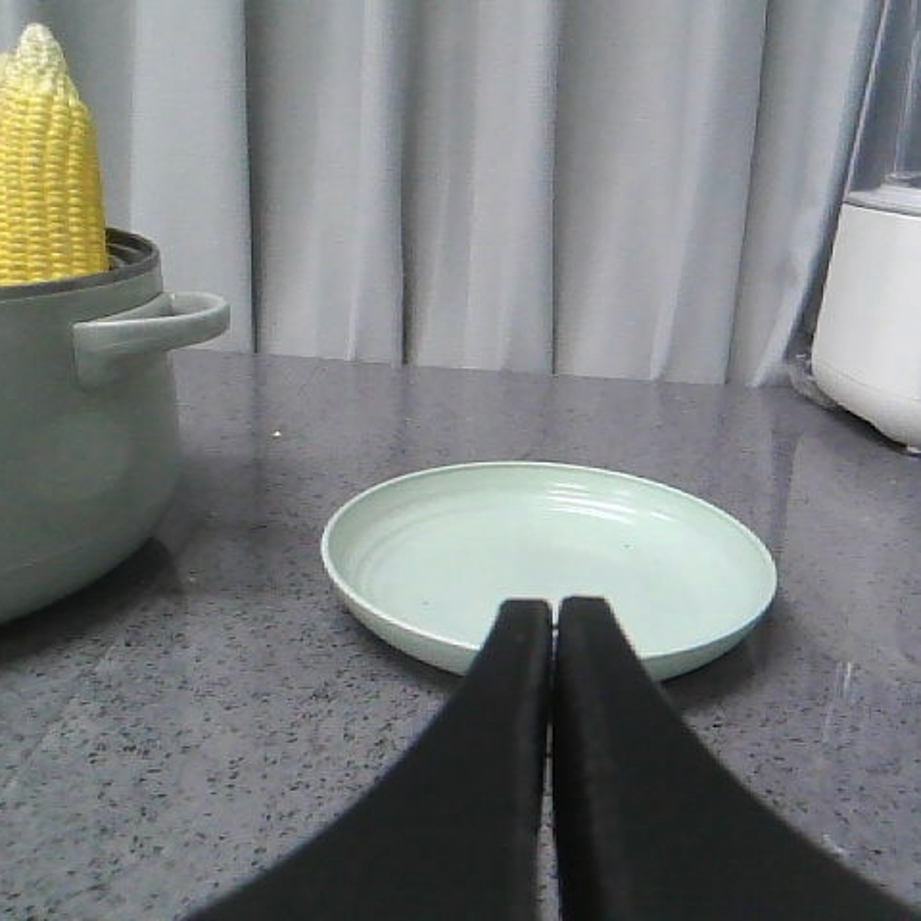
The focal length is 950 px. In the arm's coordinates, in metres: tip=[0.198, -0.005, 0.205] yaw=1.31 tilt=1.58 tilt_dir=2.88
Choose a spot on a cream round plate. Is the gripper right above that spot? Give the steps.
Cream round plate: at (428, 551)
Where the gripper would land: below the picture
Error right in the picture ≈ -0.050 m
Error up in the picture ≈ 0.298 m
Picture right, in the arm's axes = (cos(yaw), sin(yaw)) = (cos(1.31), sin(1.31)) = (0.258, 0.966)
Picture up, in the arm's axes = (-sin(yaw), cos(yaw)) = (-0.966, 0.258)
Move = error right · picture right + error up · picture up = -0.050 · (0.258, 0.966) + 0.298 · (-0.966, 0.258) = (-0.301, 0.029) m
Target = tip + move = (0.198, -0.005) + (-0.301, 0.029) = (-0.103, 0.024) m
Distance to move = √((-0.301)² + 0.029²) = 0.302 m
Lined up (within 0.02 m)? 0.302 ≥ 0.02, so no
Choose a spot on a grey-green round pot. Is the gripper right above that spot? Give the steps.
Grey-green round pot: at (62, 413)
Where the gripper would land: below the picture
Error right in the picture ≈ -0.173 m
Error up in the picture ≈ 0.224 m
Picture right, in the arm's axes = (cos(yaw), sin(yaw)) = (cos(1.31), sin(1.31)) = (0.258, 0.966)
Picture up, in the arm's axes = (-sin(yaw), cos(yaw)) = (-0.966, 0.258)
Move = error right · picture right + error up · picture up = -0.173 · (0.258, 0.966) + 0.224 · (-0.966, 0.258) = (-0.261, -0.109) m
Target = tip + move = (0.198, -0.005) + (-0.261, -0.109) = (-0.063, -0.114) m
Distance to move = √((-0.261)² + (-0.109)²) = 0.283 m
Lined up (within 0.02 m)? 0.283 ≥ 0.02, so no
